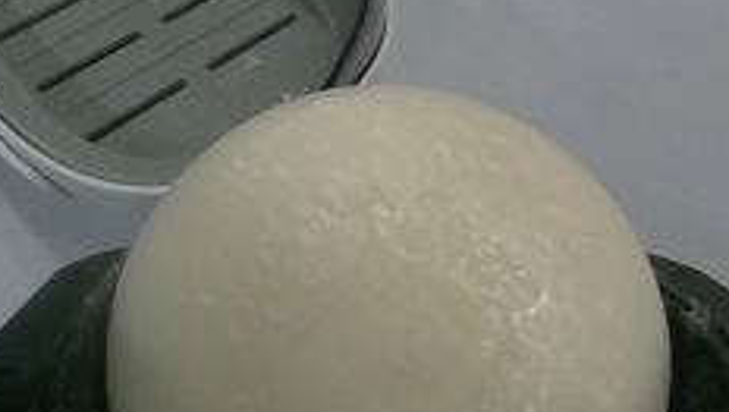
**Question:** Tell me the distance from the viewpoint to the surface at (724,58). In cm, please.
**Answer:** Approx. 18.1cm

**Question:** nearer the camera? the surface at (689,73) or the surface at (375,272)
**Answer:** The surface at (375,272)

**Question:** Depth-wise, which is further back, the surface at (309,338) or the surface at (592,111)?
**Answer:** The surface at (592,111)

**Question:** Estimate how far the surface at (545,45) lies from the surface at (375,272) in the physical scene. In cm, please.
**Answer:** Approx. 13.2cm

